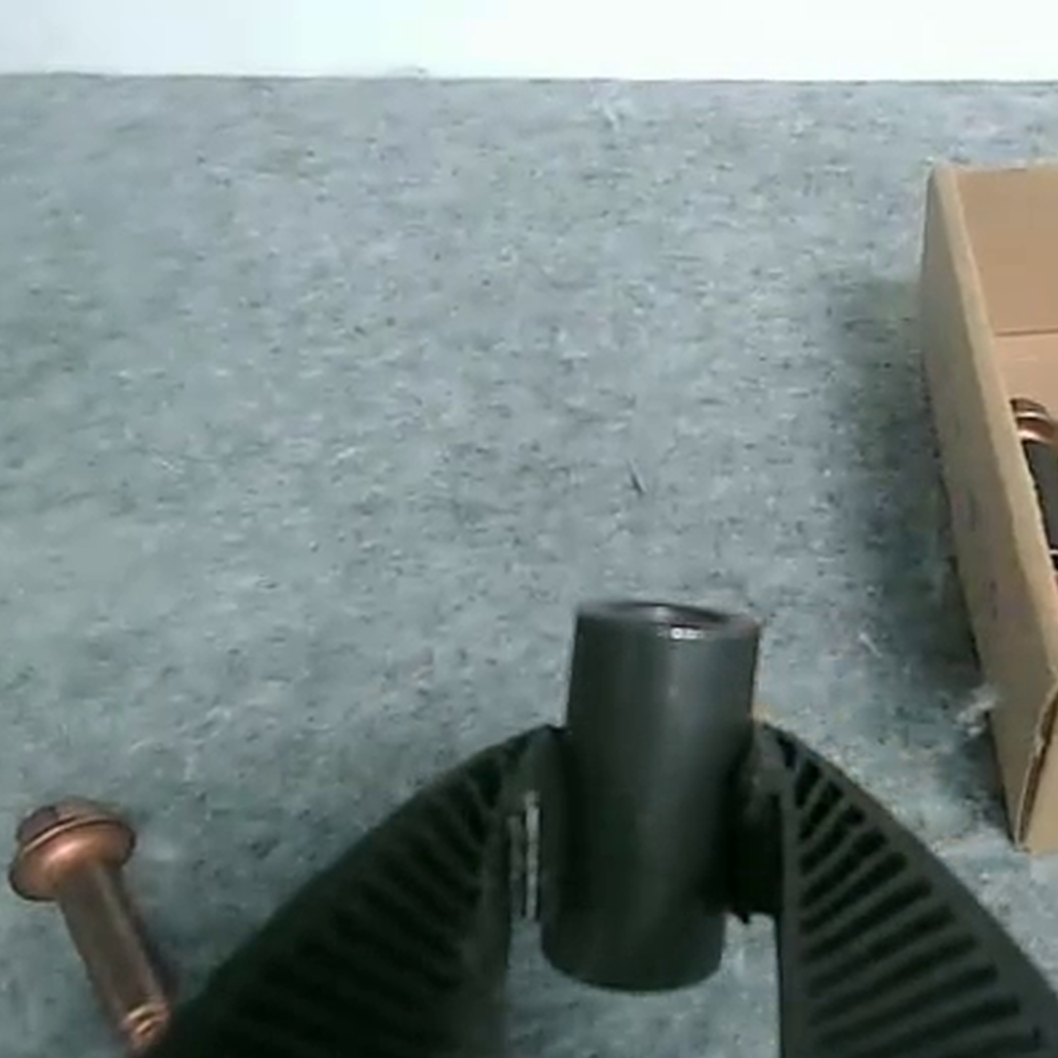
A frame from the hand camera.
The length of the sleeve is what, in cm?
3.7 cm
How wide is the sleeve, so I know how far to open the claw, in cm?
1.8 cm
